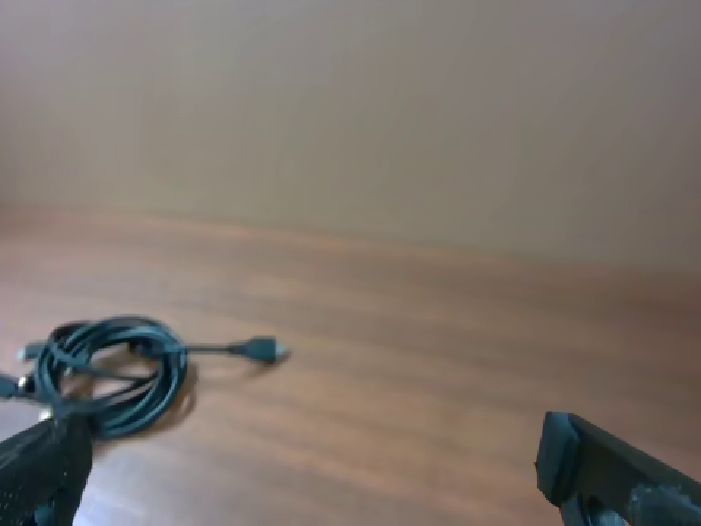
finger-to-plug located at 257,349 gap: 32.6 centimetres
